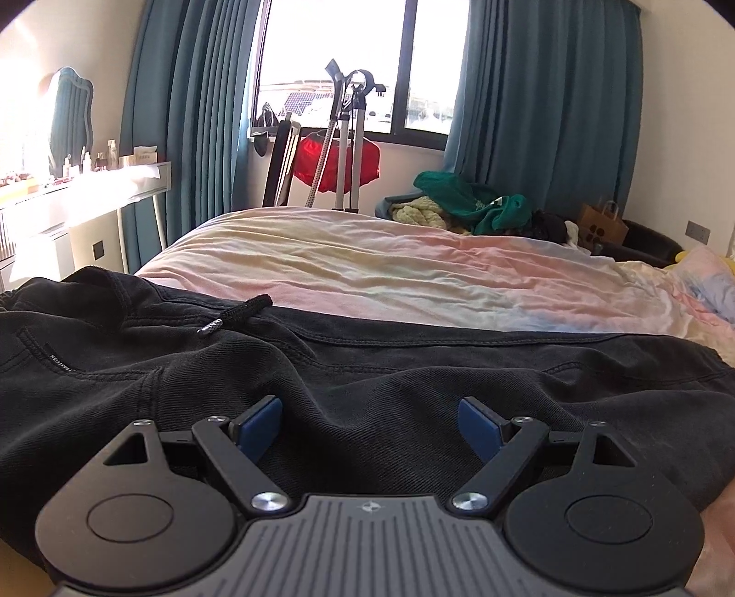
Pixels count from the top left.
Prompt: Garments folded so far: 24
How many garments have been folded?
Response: 24 garments

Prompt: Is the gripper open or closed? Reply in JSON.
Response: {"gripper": "open"}

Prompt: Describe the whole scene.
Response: A dark garment with stitched seams lies spread across a bed with a pastel tie-dye cover, with a gripper in the foreground. Behind the bed are a bright window with blue curtains, crutches, a red item and a pile of clothes. A white table with a mirror and small bottles stands on the left.

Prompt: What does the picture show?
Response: A gripper faces a dark garment laid out on a pastel-covered bed in a sunlit bedroom.

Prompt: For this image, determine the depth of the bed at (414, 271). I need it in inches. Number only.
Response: 20.5

